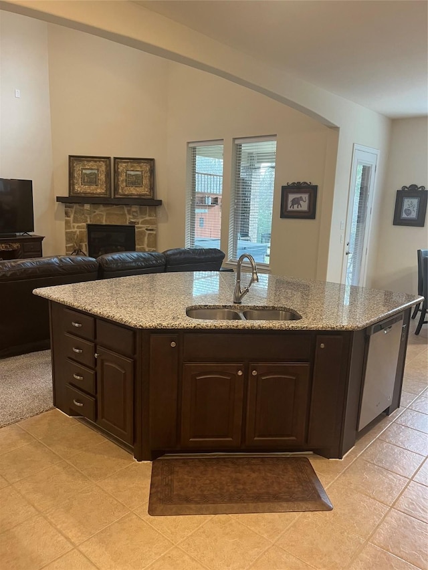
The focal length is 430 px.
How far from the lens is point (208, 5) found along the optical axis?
2998mm

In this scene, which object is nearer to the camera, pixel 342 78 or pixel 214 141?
pixel 342 78

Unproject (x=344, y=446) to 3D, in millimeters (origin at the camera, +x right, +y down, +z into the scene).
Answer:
(801, 992, 2662)

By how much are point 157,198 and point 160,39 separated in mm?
4512

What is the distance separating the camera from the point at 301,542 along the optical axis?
1.98 meters

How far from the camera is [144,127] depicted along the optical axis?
24.5 feet

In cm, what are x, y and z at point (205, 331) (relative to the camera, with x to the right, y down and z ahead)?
(-5, 25, 236)

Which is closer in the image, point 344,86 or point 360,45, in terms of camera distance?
point 360,45

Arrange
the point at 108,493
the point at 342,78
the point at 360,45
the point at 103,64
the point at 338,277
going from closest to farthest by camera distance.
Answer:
1. the point at 108,493
2. the point at 360,45
3. the point at 342,78
4. the point at 338,277
5. the point at 103,64

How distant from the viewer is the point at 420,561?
6.27ft

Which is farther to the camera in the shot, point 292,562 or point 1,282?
point 1,282

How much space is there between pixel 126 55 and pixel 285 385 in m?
6.84

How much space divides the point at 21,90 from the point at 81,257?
4.42 meters

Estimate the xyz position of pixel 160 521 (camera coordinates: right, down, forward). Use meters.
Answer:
(-0.25, 1.13, 2.08)

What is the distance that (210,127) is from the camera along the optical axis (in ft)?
22.1

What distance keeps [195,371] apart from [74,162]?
6028 mm

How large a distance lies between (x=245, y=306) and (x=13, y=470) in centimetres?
162

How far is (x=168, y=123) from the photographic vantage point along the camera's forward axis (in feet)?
24.5

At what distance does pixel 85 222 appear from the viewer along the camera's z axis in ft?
24.6

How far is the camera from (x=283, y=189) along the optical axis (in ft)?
19.8

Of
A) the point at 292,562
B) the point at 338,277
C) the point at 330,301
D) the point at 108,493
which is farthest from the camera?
the point at 338,277

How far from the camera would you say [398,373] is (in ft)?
10.4

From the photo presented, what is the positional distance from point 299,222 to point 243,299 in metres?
3.33
